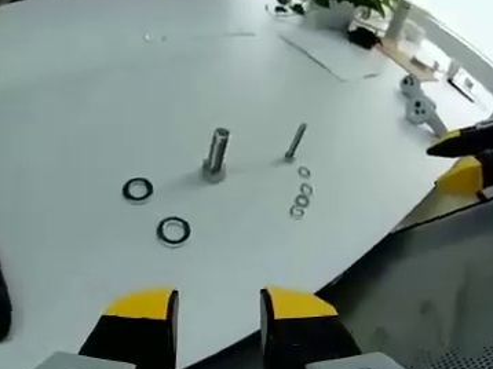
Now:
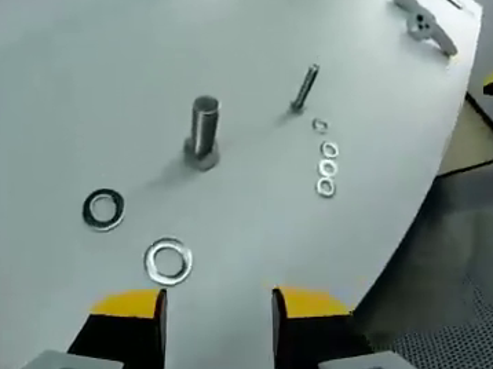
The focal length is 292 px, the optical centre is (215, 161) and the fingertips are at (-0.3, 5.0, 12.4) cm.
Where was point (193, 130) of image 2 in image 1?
[211, 152]
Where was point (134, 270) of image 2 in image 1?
[150, 232]
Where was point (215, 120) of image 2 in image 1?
[225, 143]
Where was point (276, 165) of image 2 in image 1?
[265, 191]
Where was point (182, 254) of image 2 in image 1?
[185, 229]
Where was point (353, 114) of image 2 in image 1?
[335, 172]
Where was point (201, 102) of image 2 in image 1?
[218, 131]
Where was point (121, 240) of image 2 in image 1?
[146, 212]
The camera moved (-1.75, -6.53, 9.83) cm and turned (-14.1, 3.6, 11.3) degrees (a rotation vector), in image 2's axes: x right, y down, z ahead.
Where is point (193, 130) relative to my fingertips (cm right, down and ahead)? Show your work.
Match in image 1: (211, 152)
Lens distortion: small
Without the rotation = (211, 152) rotated by (14.1, -3.6, -11.3) degrees = (183, 81)
Parallax in y = 81 - 130 = -49 px
Pixels from centre = 81 - 161 = -80 px
Depth = (focal length × move down - pixels from centre × move ahead) / parallax = (292 × (-6.53) - (-80) × 9.83) / (-49) = (-1906.76 - (-786.4)) / (-49) = -1120.36 / (-49) = 22.9 cm
Right of the camera = (x - centre x) × depth / focal length = (193 - 215) × 22.9 / 292 = -1.7 cm
Down from the camera = (y - centre y) × depth / focal length = (130 - 161) × 22.9 / 292 = -2.4 cm
Offset = (right, down, depth) - fingertips = (-1.7, -2.4, 22.9) - (-0.3, 5.0, 12.4) = (-1.4, -7.4, 10.5) cm
Between the fingers? no
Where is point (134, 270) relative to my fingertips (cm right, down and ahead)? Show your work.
Match in image 1: (150, 232)
Lens distortion: noticeable, but triangulation still works here
Without the rotation = (150, 232) rotated by (14.1, -3.6, -11.3) degrees = (141, 173)
Parallax in y = 173 - 270 = -97 px
Pixels from centre = 173 - 161 = 12 px
Depth = (focal length × move down - pixels from centre × move ahead) / parallax = (292 × (-6.53) - 12 × 9.83) / (-97) = (-1906.76 - 117.96) / (-97) = -2024.72 / (-97) = 20.9 cm
Right of the camera ≈ -6.3 cm
Down from the camera ≈ 8.5 cm
Offset = (right, down, depth) - fingertips = (-6.3, 8.5, 20.9) - (-0.3, 5.0, 12.4) = (-6.0, 3.5, 8.5) cm
Between the fingers? no
